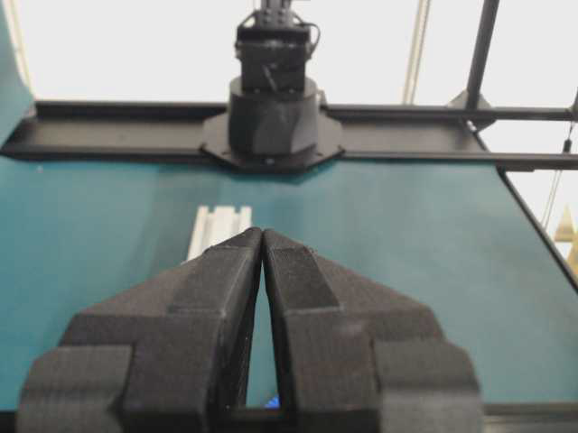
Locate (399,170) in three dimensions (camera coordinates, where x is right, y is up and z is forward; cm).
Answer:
(15.5, 5.4, 73.6)

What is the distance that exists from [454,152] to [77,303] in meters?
0.51

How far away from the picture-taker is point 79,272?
1.799 feet

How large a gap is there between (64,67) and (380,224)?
0.79m

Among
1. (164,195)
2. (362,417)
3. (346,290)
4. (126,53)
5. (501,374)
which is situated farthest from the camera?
(126,53)

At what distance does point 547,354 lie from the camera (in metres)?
0.46

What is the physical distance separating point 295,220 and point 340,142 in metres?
0.19

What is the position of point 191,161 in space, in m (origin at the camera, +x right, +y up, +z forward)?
(-0.114, 0.066, 0.750)

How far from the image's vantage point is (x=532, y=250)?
0.58 meters

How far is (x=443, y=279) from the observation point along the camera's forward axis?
54.3 centimetres

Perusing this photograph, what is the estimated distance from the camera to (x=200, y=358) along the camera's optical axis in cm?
8.5

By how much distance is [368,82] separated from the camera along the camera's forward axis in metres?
1.17

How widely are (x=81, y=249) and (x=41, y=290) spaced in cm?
6.8

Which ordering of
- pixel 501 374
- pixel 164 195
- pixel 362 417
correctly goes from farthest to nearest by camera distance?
pixel 164 195
pixel 501 374
pixel 362 417

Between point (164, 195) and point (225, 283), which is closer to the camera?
point (225, 283)

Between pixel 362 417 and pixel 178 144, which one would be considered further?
pixel 178 144

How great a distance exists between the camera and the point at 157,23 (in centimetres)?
108.6

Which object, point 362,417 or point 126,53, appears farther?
point 126,53

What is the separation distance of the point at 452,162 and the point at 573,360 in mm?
351

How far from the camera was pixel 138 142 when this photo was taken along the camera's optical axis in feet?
2.65

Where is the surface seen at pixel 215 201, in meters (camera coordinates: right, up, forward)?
(-0.073, 0.013, 0.667)

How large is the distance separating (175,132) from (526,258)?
505 millimetres

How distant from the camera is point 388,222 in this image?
2.065ft
